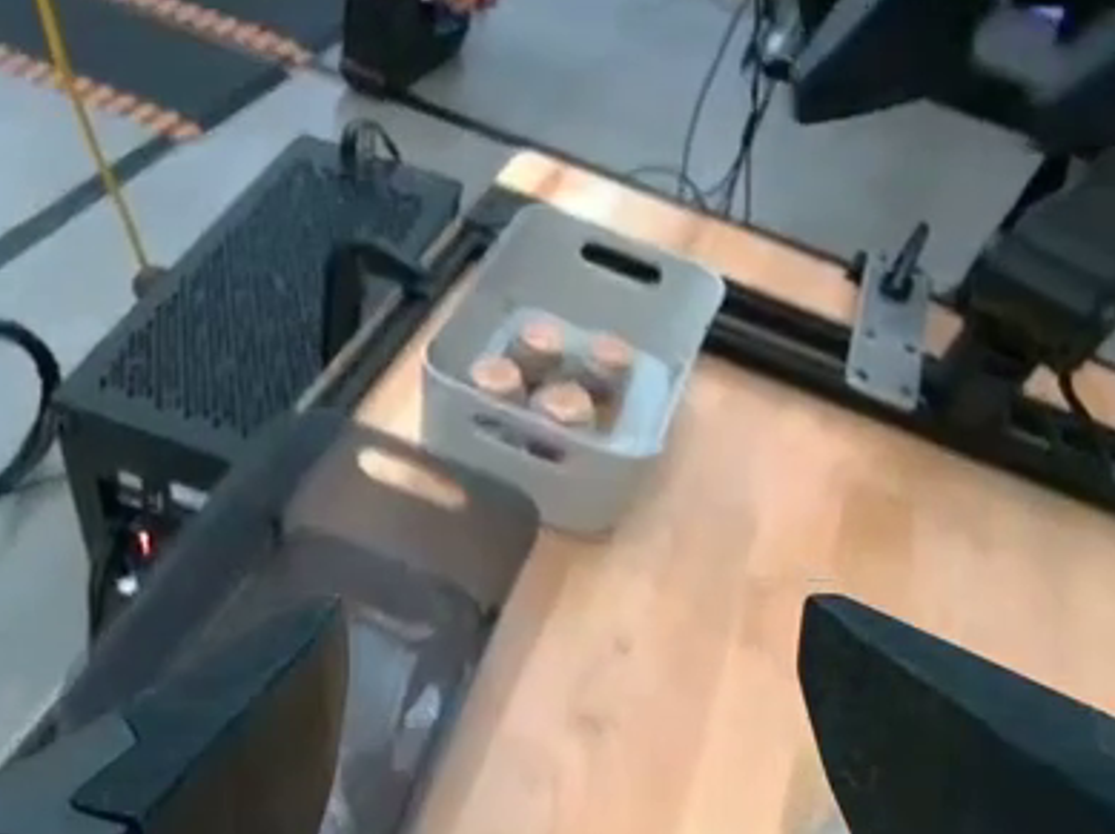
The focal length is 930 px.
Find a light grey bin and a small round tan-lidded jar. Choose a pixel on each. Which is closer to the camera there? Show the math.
Light grey bin: at (571, 273), depth ≈ 63.3 cm
Small round tan-lidded jar: at (566, 402), depth ≈ 51.9 cm
Comparison: 51.9 < 63.3
Closer: small round tan-lidded jar
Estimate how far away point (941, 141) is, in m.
2.815
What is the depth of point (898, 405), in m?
0.641
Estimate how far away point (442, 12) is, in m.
2.558
